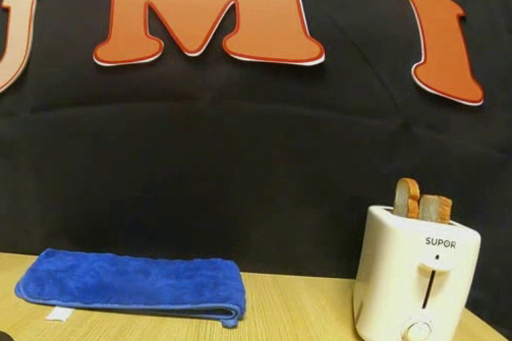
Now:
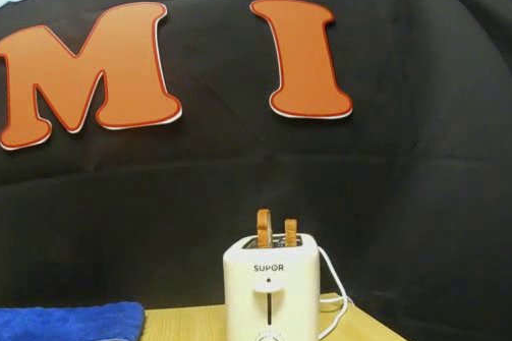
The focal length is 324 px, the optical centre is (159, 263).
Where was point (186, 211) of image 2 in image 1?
[313, 165]
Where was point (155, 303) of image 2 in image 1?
[250, 266]
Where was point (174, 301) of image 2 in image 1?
[271, 266]
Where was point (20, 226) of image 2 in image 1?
[105, 156]
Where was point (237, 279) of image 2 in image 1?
[400, 250]
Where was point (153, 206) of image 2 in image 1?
[277, 153]
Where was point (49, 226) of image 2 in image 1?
[143, 159]
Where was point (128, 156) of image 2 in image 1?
[252, 93]
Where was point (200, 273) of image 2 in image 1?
[307, 238]
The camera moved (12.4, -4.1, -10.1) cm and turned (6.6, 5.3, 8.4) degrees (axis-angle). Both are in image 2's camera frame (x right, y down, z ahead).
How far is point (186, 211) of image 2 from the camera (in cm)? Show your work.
In image 1: (313, 165)
Lens distortion: too large to triangulate
Depth ≈ 58.6 cm
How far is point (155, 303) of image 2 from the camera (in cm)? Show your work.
In image 1: (250, 266)
Lens distortion: too large to triangulate
Depth ≈ 66.1 cm
